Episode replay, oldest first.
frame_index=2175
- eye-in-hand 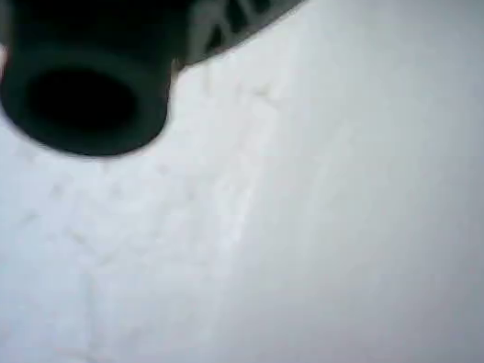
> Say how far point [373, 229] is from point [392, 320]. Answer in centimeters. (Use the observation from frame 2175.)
5.9cm
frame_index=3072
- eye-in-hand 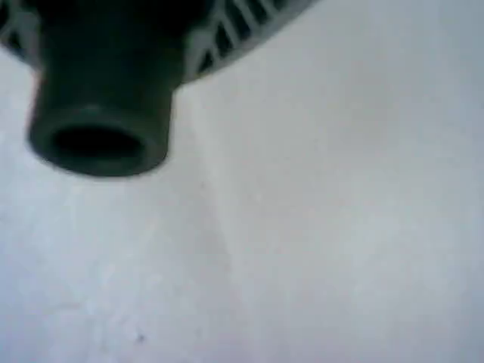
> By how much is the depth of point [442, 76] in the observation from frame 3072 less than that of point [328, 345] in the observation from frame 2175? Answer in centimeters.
5.9cm
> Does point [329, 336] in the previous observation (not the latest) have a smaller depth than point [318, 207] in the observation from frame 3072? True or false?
false
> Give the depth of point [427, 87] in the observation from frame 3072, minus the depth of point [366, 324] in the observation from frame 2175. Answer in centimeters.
-5.5cm
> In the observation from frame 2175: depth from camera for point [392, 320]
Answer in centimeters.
24.9cm
